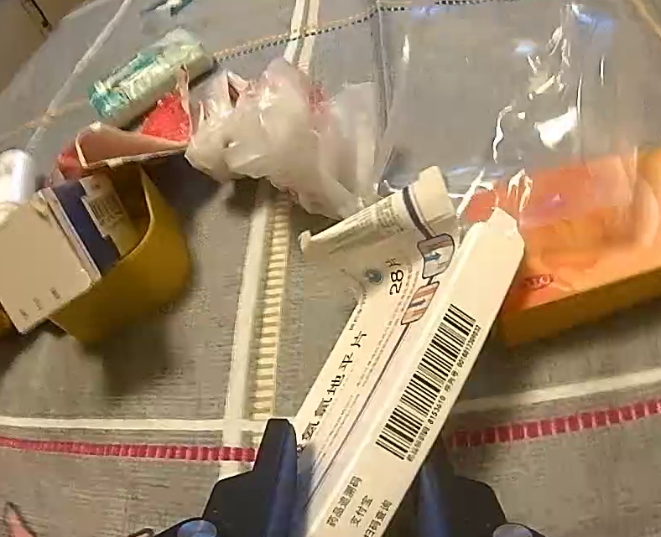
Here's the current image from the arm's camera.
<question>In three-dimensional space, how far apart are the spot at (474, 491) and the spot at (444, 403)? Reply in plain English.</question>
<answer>Between the spot at (474, 491) and the spot at (444, 403), the distance is 22 mm.</answer>
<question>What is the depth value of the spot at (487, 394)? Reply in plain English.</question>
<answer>From the look of it, the spot at (487, 394) is 140 mm from the camera.</answer>
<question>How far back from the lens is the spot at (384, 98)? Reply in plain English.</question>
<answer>From the lens, the spot at (384, 98) is about 229 mm away.</answer>
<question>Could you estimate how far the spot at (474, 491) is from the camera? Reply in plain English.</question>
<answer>From the viewpoint of this photo, the spot at (474, 491) is 85 mm away.</answer>
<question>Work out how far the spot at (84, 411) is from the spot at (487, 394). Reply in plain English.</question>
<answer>Straight-line distance, the spot at (84, 411) to the spot at (487, 394): 148 mm.</answer>
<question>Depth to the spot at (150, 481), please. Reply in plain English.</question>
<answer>The distance between the lens and the spot at (150, 481) is 154 mm.</answer>
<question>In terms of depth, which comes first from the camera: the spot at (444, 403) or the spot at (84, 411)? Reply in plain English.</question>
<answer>Comparing how far the spot at (444, 403) and the spot at (84, 411) are from the camera, the nearer is the spot at (444, 403).</answer>
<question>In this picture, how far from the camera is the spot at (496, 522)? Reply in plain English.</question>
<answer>The picture puts the spot at (496, 522) at a depth of 76 mm.</answer>
